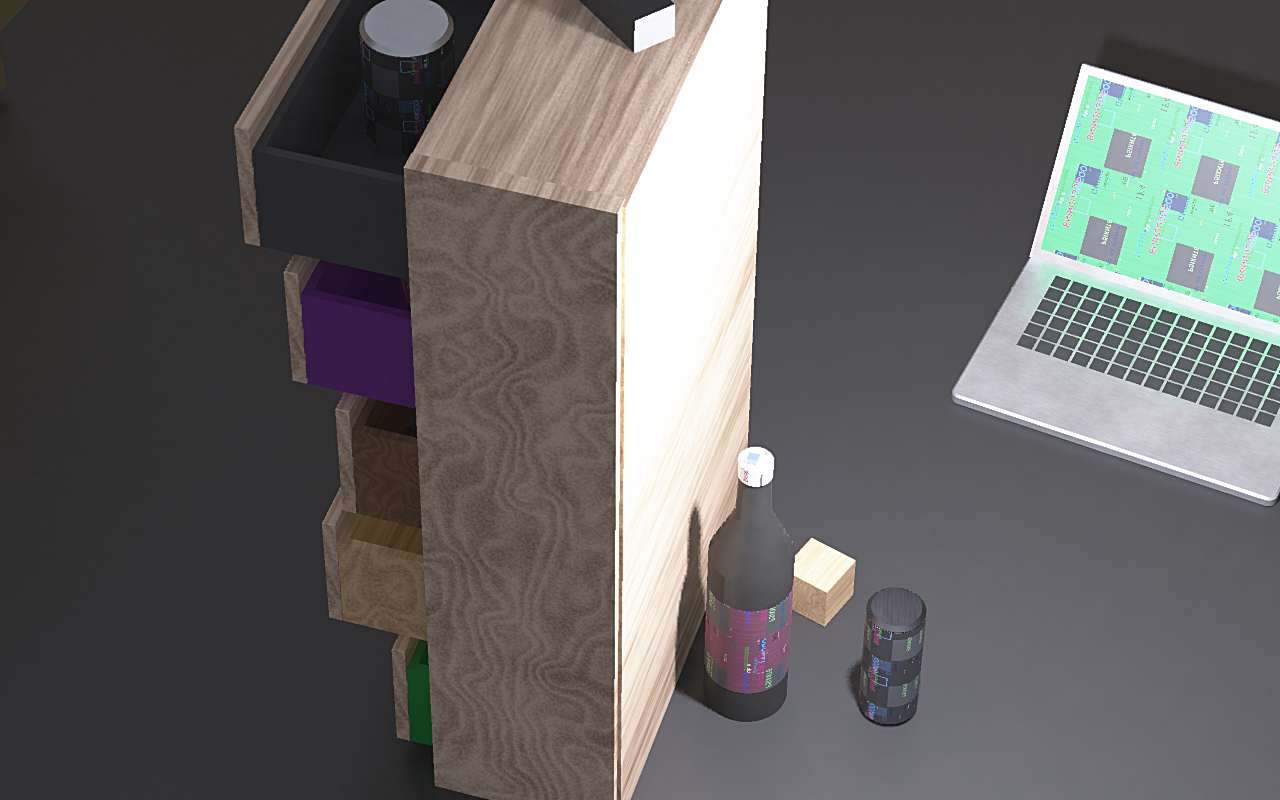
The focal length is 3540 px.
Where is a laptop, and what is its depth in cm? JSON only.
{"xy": [1150, 291], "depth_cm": 356.6}
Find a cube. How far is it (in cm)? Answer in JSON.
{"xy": [821, 581], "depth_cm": 323.9}
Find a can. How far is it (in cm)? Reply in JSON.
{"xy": [892, 655], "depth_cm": 311.0}
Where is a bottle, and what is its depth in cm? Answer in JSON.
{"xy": [749, 600], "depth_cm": 306.7}
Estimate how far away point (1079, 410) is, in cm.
344.9
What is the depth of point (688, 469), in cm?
304.4
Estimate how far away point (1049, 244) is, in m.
3.60
